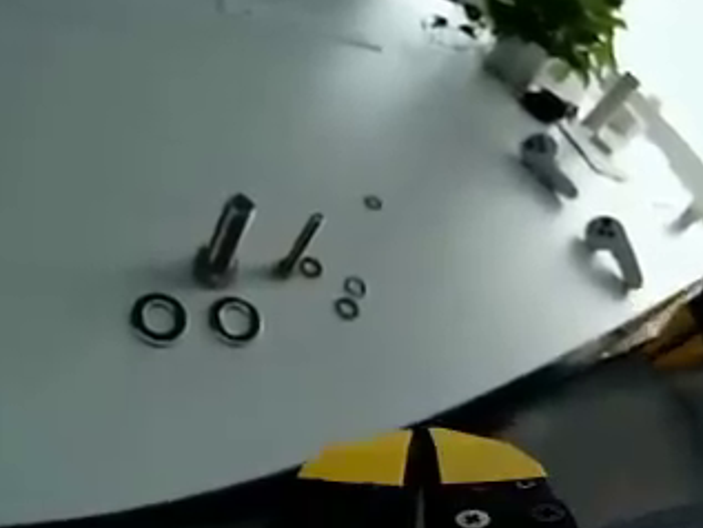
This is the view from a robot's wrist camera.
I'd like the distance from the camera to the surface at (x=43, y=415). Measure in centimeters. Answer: 20.3
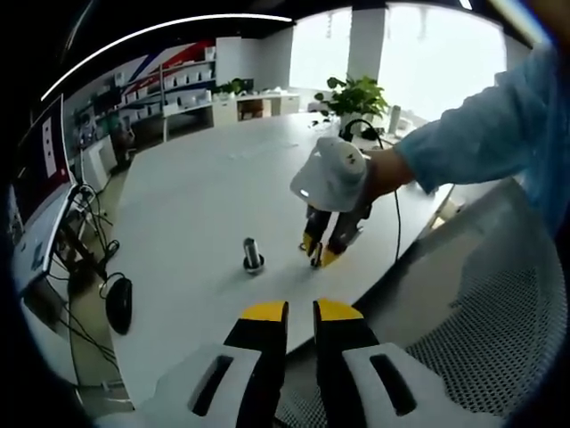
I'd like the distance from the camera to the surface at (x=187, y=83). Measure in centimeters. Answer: 324.5
